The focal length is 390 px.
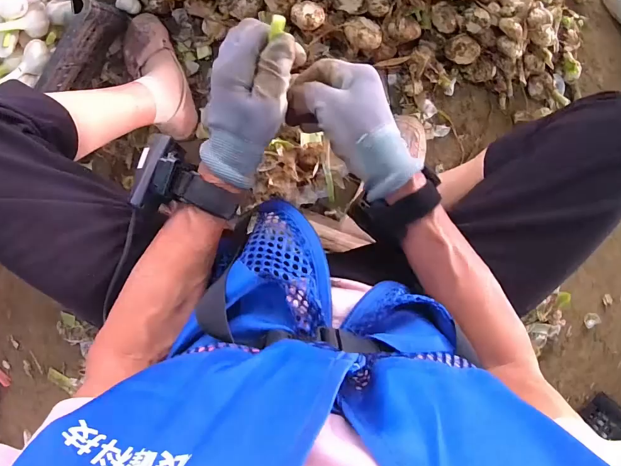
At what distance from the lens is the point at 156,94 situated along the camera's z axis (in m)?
0.510

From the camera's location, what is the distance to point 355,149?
0.290 meters

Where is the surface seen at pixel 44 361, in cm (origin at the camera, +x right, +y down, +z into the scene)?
(-55.7, 28.3, 65.5)

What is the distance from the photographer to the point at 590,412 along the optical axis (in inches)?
27.50

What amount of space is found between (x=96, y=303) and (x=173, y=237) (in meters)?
0.111

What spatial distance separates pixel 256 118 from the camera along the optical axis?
279 millimetres

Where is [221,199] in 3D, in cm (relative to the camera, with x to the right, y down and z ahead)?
(-6.9, -2.6, 29.9)

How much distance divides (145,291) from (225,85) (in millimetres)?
175

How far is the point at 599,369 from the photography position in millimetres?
732

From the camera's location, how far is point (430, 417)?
0.165 m

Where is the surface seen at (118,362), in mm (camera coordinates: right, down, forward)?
(-151, 105, 272)

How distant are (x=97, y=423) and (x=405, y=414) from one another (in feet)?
0.539

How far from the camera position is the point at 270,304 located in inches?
11.83

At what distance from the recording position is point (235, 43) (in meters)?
0.277

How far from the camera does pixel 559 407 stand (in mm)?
206
